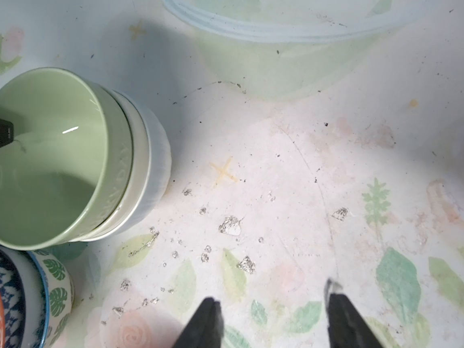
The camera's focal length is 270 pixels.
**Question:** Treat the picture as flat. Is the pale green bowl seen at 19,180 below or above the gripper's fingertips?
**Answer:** above

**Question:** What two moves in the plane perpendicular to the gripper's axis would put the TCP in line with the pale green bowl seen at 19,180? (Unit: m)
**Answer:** 0.19 m left; 0.03 m down

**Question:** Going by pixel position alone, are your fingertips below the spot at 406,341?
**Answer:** no

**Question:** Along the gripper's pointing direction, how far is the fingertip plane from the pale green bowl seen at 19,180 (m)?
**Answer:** 0.12 m

